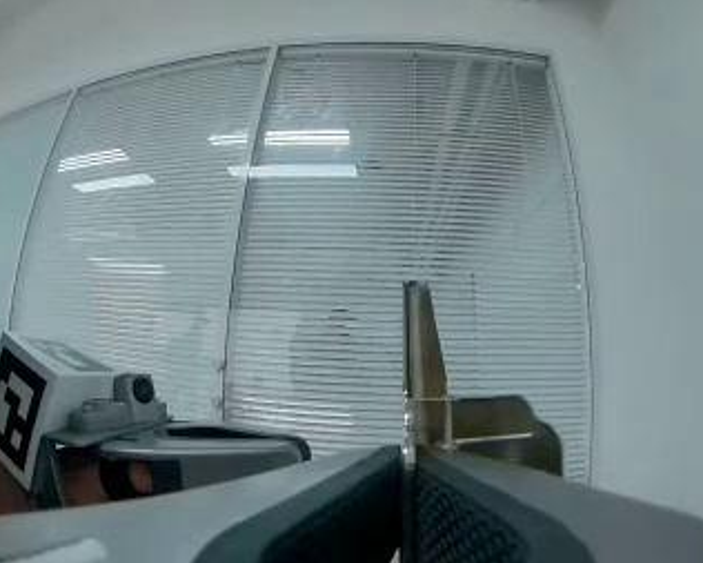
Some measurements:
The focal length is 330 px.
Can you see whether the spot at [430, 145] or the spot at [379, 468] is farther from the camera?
spot at [430, 145]

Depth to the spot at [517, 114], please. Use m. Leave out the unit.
1.022

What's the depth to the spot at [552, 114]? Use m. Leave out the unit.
1.008

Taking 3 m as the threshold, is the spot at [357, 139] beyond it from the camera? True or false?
False

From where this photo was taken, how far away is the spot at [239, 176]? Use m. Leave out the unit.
1.079

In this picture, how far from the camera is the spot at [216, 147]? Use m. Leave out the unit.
1.122

